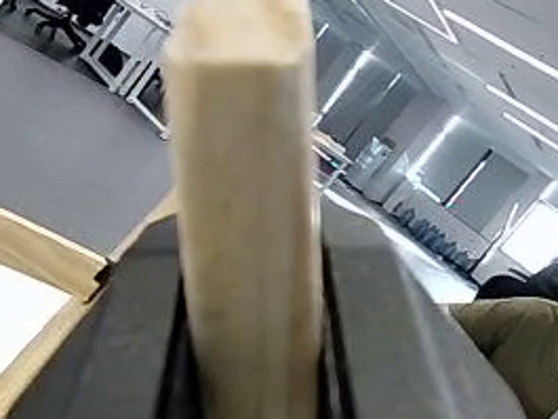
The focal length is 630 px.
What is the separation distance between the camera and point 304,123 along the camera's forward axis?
0.196 ft

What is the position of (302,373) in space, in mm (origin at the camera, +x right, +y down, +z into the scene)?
(2, 17, 67)

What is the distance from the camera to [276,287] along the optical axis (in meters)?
0.064

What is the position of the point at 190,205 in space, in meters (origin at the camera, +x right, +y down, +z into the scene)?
(-0.008, 0.000, 0.062)

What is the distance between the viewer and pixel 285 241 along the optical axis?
6.3 cm

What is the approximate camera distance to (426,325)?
0.204 feet

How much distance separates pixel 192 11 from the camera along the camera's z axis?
63 mm

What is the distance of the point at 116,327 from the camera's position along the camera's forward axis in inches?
2.60

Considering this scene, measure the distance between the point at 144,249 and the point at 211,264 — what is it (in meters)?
0.014

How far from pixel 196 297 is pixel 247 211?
0.036 ft

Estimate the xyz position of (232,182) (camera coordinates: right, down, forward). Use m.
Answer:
(-0.004, -0.003, 0.061)

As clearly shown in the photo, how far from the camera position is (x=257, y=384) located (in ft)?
0.225

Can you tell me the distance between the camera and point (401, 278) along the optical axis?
6.7 cm

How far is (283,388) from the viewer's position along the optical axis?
6.8cm

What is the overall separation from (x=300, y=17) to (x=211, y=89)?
0.039ft
